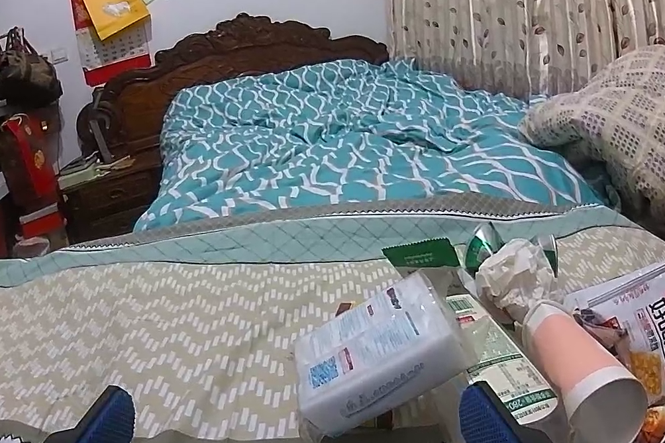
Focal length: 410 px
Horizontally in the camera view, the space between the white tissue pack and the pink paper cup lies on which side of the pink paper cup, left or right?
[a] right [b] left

[b] left

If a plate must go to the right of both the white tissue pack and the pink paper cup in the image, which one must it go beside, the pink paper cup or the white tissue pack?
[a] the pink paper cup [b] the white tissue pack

[a] the pink paper cup

